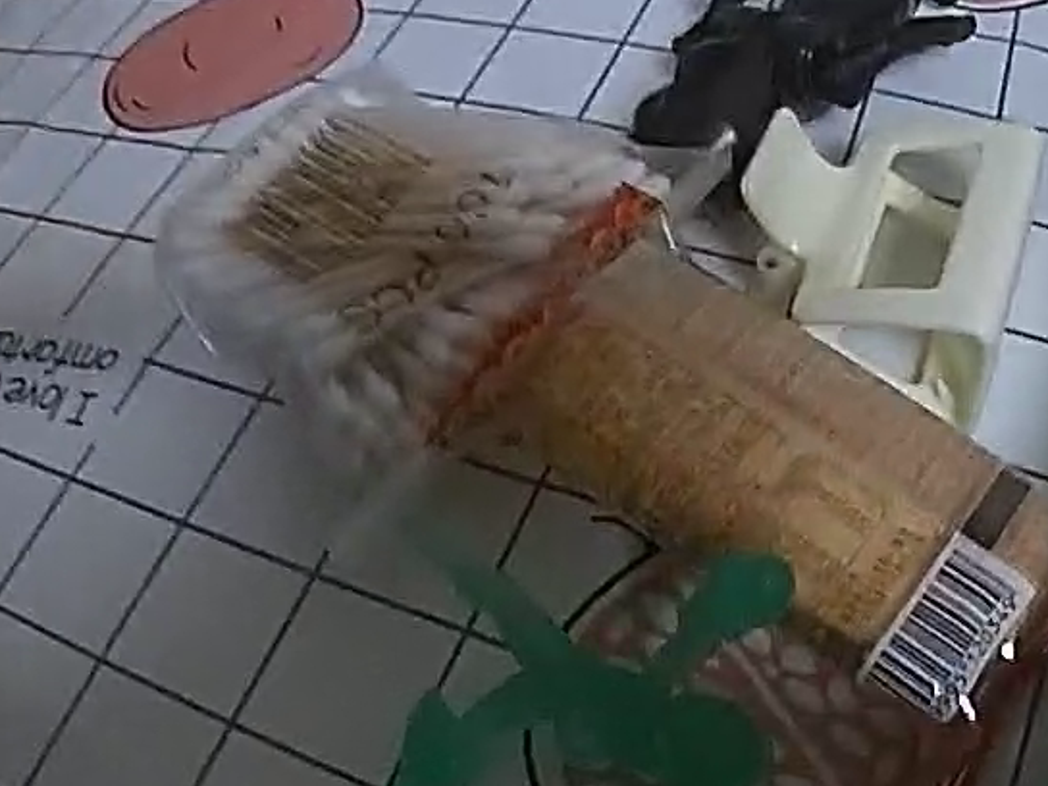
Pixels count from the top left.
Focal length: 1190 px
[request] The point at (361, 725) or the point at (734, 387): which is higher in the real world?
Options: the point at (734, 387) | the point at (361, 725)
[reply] the point at (734, 387)
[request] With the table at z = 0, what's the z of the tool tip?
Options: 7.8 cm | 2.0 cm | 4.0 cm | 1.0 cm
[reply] 4.0 cm
